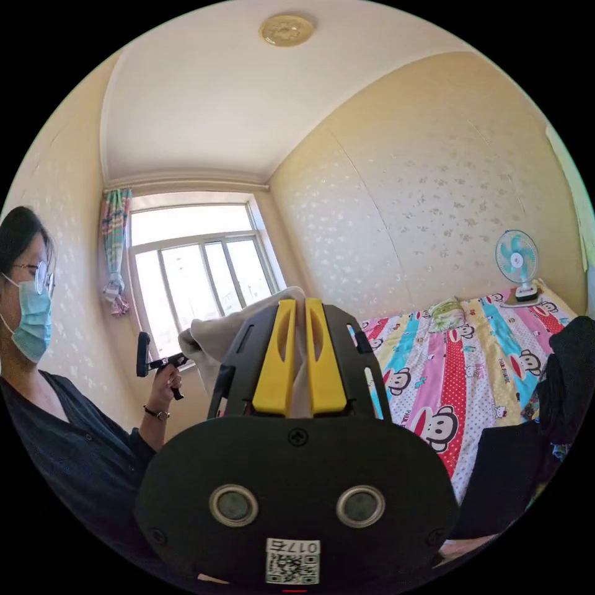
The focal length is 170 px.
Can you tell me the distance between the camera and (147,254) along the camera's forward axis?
1.722m

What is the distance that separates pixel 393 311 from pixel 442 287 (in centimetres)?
63.4

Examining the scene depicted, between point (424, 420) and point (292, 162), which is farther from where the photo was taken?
point (292, 162)

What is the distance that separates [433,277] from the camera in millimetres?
1441

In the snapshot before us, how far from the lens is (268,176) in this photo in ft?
8.674

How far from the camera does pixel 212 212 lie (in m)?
2.413

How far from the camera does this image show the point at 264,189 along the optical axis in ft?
8.782

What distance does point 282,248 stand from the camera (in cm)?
268.0

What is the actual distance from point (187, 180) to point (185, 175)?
5.85 inches

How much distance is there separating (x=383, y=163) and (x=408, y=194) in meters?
0.441

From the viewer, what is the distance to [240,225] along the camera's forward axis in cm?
264.6

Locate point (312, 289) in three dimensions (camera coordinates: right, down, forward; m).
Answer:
(0.264, -0.214, 2.710)

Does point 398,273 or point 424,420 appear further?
point 398,273

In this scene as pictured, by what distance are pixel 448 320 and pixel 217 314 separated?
2460mm

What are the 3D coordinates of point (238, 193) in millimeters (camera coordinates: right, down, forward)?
(-924, -1787, 2419)

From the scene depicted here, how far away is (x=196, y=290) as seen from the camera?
2049mm

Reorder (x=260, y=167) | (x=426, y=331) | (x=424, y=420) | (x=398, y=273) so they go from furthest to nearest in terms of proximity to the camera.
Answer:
(x=260, y=167) > (x=398, y=273) > (x=426, y=331) > (x=424, y=420)

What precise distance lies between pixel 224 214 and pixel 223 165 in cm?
81.5

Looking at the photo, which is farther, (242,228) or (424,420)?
(242,228)

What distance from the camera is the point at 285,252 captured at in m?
2.691

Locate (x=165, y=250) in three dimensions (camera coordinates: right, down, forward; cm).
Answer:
(-173.3, -70.4, 189.6)

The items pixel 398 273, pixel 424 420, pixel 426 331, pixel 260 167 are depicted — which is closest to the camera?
pixel 424 420

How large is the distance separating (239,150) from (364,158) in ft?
5.727
